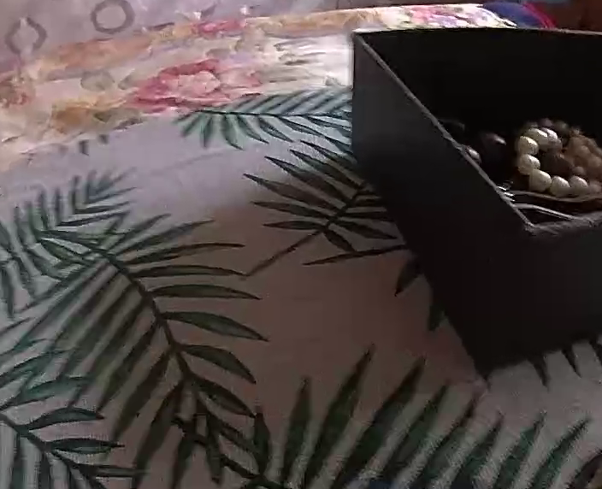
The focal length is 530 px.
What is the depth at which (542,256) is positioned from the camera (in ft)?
0.37

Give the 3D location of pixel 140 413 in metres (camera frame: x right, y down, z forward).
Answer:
(-0.049, 0.047, 0.146)

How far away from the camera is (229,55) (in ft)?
3.67

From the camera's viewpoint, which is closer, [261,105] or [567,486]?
[567,486]

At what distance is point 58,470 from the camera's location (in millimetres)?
134

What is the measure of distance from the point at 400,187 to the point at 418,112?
0.119 feet

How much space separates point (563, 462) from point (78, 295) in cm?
17.4

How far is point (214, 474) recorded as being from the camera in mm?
130

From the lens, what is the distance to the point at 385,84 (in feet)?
0.56

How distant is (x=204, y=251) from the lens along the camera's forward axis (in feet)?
0.64

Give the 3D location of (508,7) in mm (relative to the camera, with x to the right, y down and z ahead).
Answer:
(540, -717, 1332)

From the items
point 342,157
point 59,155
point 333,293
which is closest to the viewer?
point 333,293

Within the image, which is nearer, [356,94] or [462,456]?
[462,456]

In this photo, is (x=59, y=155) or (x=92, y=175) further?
(x=59, y=155)

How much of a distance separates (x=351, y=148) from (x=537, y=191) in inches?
3.50

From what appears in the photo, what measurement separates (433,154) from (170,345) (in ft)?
0.33

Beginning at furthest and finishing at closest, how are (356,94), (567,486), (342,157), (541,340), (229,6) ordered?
(229,6) → (342,157) → (356,94) → (541,340) → (567,486)

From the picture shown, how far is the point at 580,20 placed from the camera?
162.6cm

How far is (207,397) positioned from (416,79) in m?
0.15

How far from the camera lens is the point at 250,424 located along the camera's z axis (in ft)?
0.46

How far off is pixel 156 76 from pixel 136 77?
49mm

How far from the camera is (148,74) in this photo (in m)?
1.07

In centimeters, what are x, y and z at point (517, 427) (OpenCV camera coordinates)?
(6.0, 5.0, 13.1)
